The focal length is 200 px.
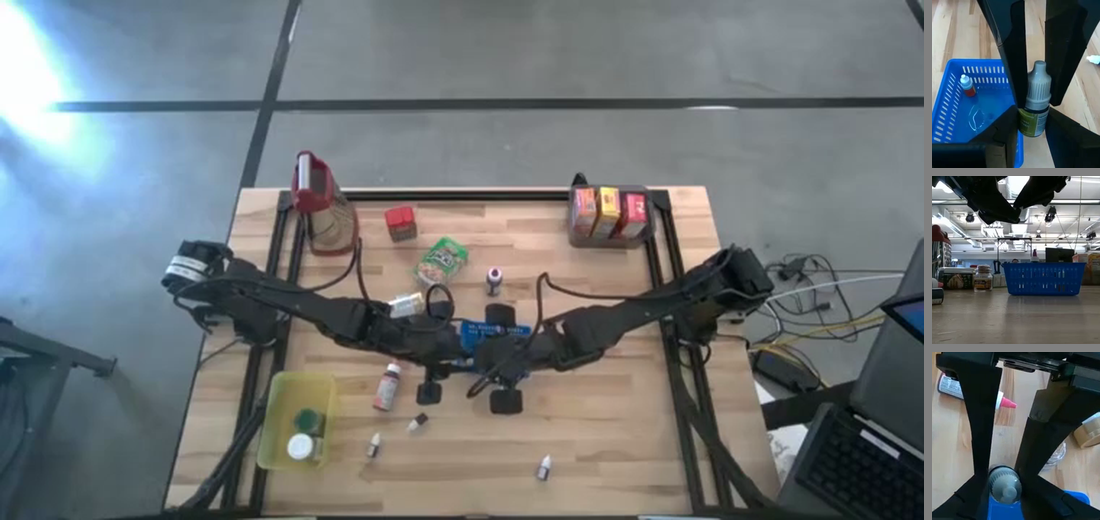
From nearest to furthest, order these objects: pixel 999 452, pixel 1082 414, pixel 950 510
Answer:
pixel 950 510, pixel 1082 414, pixel 999 452

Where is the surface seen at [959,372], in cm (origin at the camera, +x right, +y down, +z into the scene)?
(-2.5, -2.8, 8.6)

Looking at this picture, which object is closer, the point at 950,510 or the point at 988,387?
the point at 950,510

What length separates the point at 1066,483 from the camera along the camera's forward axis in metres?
0.292

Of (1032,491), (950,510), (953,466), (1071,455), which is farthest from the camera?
(1071,455)

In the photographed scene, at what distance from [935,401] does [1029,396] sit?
0.154 meters

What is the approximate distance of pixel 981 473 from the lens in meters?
0.096

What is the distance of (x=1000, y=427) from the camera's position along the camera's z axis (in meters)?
0.308

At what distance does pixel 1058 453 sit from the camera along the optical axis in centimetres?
24.6

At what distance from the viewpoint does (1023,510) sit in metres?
0.096

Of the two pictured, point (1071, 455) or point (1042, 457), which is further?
point (1071, 455)

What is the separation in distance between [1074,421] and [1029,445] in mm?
29

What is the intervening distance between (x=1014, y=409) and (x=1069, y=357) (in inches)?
8.97

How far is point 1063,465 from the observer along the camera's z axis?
30.5cm

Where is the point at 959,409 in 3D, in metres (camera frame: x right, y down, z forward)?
(-0.087, -0.040, 0.303)

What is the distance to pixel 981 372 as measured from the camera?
8.6 cm

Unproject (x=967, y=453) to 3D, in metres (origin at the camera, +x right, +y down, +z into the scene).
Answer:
(-0.068, 0.025, 0.274)

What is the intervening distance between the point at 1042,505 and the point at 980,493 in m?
0.023

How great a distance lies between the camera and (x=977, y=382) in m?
0.090

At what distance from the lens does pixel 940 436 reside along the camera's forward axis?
0.904 ft

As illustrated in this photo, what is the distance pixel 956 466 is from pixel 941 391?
0.117 m

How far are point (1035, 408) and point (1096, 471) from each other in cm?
21.7

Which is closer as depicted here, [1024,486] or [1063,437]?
[1024,486]
